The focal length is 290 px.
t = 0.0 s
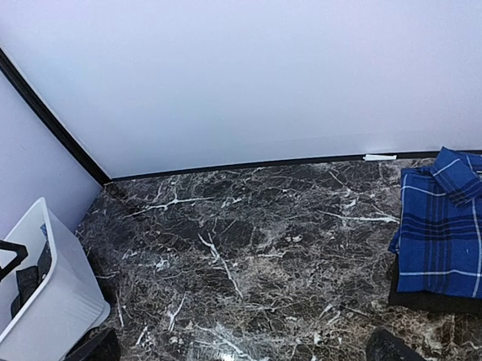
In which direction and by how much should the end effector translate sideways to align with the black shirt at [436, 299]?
Right 23.4 cm
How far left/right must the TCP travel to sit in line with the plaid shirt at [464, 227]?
Right 26.6 cm
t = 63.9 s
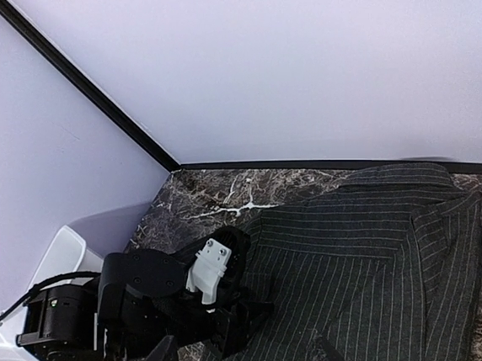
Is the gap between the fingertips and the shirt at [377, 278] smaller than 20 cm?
No
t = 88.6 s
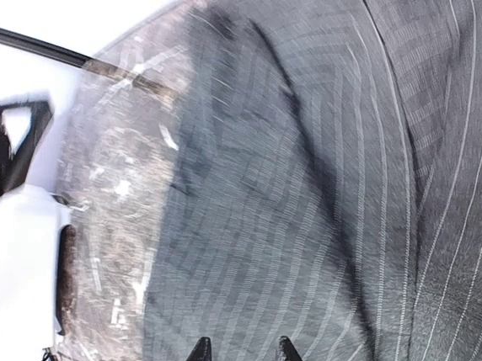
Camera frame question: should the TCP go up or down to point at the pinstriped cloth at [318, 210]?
Up
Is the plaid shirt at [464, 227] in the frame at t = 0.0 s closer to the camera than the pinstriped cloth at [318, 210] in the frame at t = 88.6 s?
No
